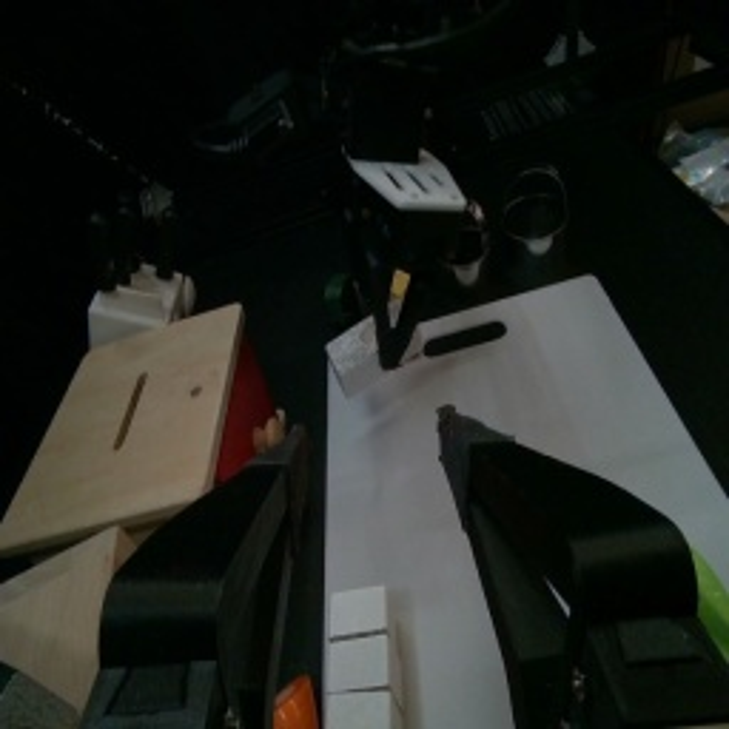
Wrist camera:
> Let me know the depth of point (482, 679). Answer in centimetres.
Somewhere near 28 centimetres.
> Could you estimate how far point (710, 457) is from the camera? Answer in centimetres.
It's roughly 32 centimetres from the lens.
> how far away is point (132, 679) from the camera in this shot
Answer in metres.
It's about 0.07 metres away.
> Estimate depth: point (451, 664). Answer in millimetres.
Looks like 287 millimetres.
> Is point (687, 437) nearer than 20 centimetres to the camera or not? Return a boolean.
false
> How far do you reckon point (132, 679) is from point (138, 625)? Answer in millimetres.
approx 6 millimetres
